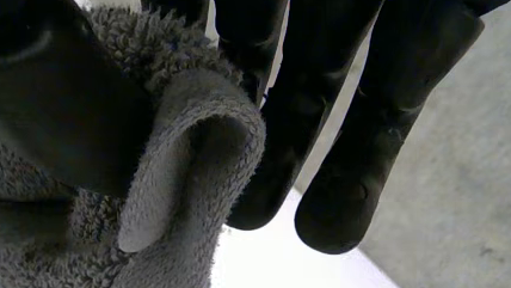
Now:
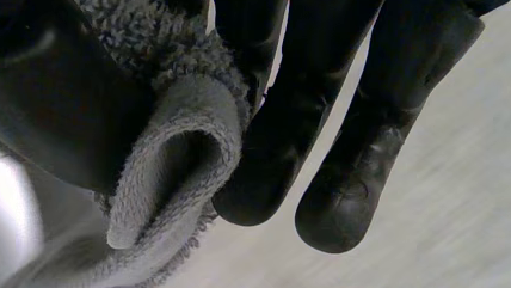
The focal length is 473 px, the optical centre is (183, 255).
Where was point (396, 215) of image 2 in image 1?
out of view
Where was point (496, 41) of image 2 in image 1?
out of view
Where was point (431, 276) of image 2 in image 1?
out of view
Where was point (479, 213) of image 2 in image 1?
out of view
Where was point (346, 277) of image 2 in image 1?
out of view
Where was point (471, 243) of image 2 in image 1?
out of view
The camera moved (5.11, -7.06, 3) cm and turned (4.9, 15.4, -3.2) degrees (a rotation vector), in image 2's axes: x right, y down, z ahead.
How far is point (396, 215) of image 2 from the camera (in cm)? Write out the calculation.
Same point in image 1: out of view, so can't triangulate
Estimated depth ≈ 55.7 cm
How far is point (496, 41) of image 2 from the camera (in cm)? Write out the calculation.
Same point in image 1: out of view, so can't triangulate
Estimated depth ≈ 50.3 cm
